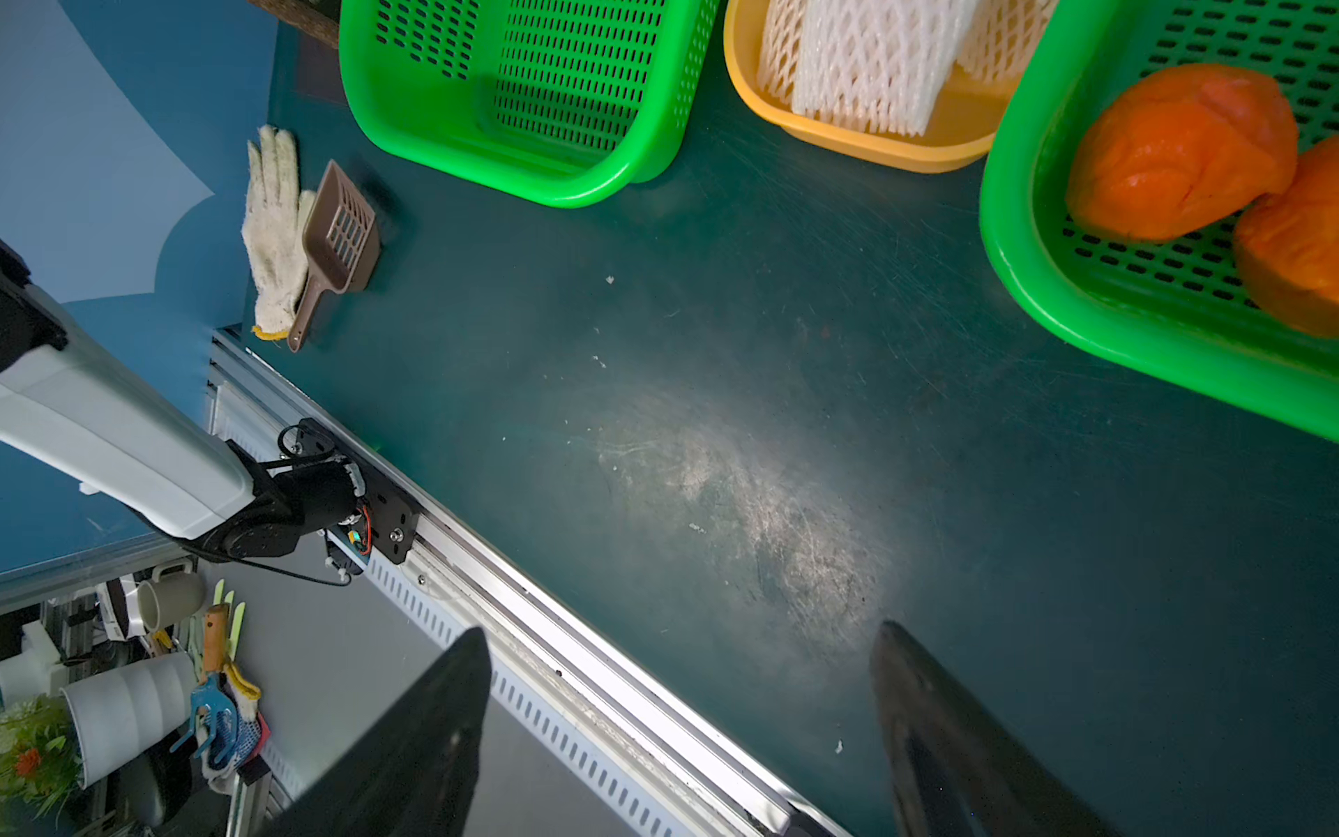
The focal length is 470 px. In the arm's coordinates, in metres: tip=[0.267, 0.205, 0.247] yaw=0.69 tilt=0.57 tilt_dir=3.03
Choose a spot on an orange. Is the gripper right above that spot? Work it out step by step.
Orange: pixel (1192, 144)
Where the gripper would land: (820, 456)
Offset right in the image ≈ 0.141 m
Offset up in the image ≈ 0.135 m
Image right, in the arm's axes = (cos(yaw), sin(yaw)) = (cos(0.69), sin(0.69)) = (0.771, 0.637)
Image up, in the arm's axes = (-sin(yaw), cos(yaw)) = (-0.637, 0.771)
Move = offset right · image right + offset up · image up = 0.141 · (0.771, 0.637) + 0.135 · (-0.637, 0.771) = (0.023, 0.194) m
Target = tip + move = (0.267, 0.205) + (0.023, 0.194) = (0.290, 0.399) m
Distance to move = √(0.023² + 0.194²) = 0.195 m
Lined up (within 0.02 m)? 0.195 ≥ 0.02, so no
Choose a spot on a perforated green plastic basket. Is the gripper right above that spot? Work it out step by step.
Perforated green plastic basket: pixel (537, 97)
Where the gripper would land: (820, 456)
Offset right in the image ≈ -0.226 m
Offset up in the image ≈ 0.258 m
Image right, in the arm's axes = (cos(yaw), sin(yaw)) = (cos(0.69), sin(0.69)) = (0.771, 0.637)
Image up, in the arm's axes = (-sin(yaw), cos(yaw)) = (-0.637, 0.771)
Move = offset right · image right + offset up · image up = -0.226 · (0.771, 0.637) + 0.258 · (-0.637, 0.771) = (-0.339, 0.055) m
Target = tip + move = (0.267, 0.205) + (-0.339, 0.055) = (-0.072, 0.260) m
Distance to move = √((-0.339)² + 0.055²) = 0.343 m
Lined up (within 0.02 m)? 0.343 ≥ 0.02, so no
